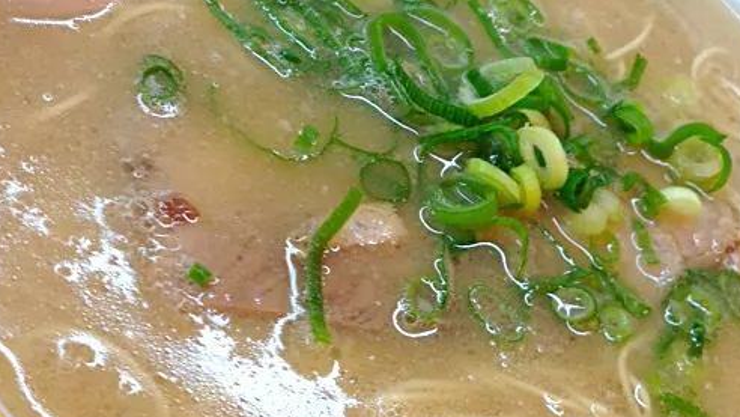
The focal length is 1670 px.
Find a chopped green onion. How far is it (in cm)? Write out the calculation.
Location: (318, 261)
Opposite edges: (313, 336), (348, 190)
Size in pixels = sqrt((348 - 313)**2 + (336 - 190)**2) = 150 px
True size ~ 3.1 cm
Distance from the camera = focal length * true size / size in pixels = 1670 * 3.1 / 150 = 34.5 cm
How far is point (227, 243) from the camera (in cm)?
34.4
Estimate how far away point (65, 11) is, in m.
0.36
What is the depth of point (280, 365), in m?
0.33
